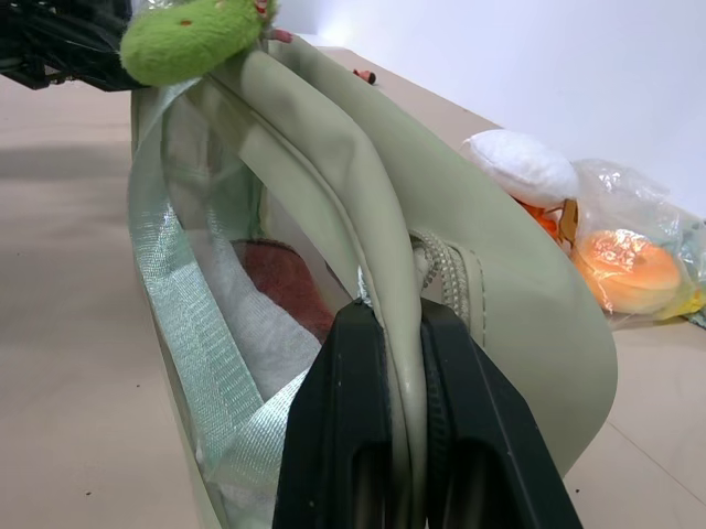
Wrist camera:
| camera range to the spot at pixel <45, 348> | 22.4 centimeters. |
| the spot at pixel <161, 384> depth from viewpoint | 21.9 centimeters. |
| estimated depth of the spot at pixel <121, 489> | 17.8 centimeters. |
| the spot at pixel <532, 139> distance from lens | 36.0 centimeters. |
| the spot at pixel <643, 254> camera distance | 33.1 centimeters. |
| lens-to-spot at pixel <500, 93> distance | 67.0 centimeters. |
| the spot at pixel <635, 456> camera depth | 24.0 centimeters. |
| Distance (the spot at pixel <532, 139>, the spot at pixel <643, 254>) | 12.5 centimeters. |
